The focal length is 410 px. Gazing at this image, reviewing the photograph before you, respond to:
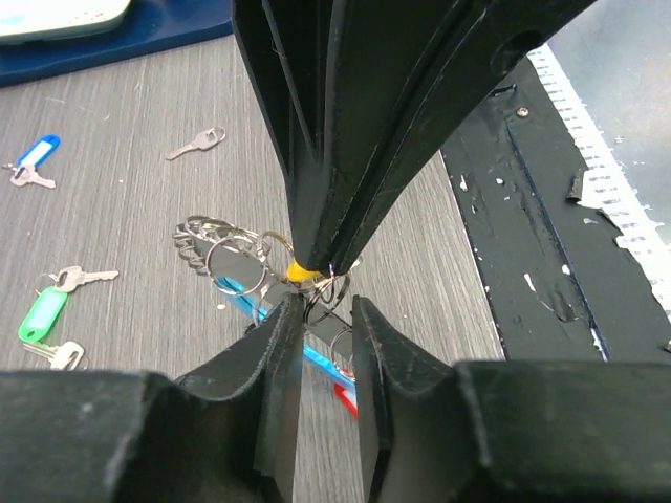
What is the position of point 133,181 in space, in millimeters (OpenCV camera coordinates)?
(-186, -66, 376)

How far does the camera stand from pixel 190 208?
35.3 cm

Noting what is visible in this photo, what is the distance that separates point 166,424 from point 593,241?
32.3 centimetres

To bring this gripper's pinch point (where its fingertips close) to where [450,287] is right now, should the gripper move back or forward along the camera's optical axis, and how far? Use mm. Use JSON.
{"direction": "forward", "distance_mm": 141}

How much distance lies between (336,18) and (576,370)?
5.8 centimetres

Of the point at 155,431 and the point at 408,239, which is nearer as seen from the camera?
the point at 155,431

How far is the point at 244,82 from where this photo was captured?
422mm

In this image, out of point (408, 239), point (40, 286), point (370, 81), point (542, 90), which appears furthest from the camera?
point (542, 90)

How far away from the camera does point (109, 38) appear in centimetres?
48.2

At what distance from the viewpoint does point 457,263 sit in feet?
0.976

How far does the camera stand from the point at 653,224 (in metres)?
0.291

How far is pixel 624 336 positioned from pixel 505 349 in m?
0.073

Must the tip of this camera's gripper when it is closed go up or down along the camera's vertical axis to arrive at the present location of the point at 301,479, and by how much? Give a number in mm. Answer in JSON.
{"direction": "down", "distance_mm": 117}

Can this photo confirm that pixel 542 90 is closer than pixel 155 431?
No

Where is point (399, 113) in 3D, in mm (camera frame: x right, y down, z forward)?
(13, -28, 83)

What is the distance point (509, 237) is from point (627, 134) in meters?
0.142

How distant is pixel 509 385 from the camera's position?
0.034 metres

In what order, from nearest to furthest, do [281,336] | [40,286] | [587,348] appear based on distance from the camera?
[281,336] → [587,348] → [40,286]

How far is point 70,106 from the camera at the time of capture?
1.445ft

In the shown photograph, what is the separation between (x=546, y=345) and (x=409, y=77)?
242mm

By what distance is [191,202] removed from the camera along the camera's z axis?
356 mm

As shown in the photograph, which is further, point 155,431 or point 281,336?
point 281,336

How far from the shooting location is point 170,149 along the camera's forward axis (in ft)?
1.281

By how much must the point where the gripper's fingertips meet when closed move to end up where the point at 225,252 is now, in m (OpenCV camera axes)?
(-0.039, -0.019, 0.008)

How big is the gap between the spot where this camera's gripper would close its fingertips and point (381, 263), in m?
0.161

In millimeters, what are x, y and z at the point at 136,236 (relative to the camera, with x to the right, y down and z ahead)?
(-169, -15, 347)

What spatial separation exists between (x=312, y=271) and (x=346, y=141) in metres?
0.049
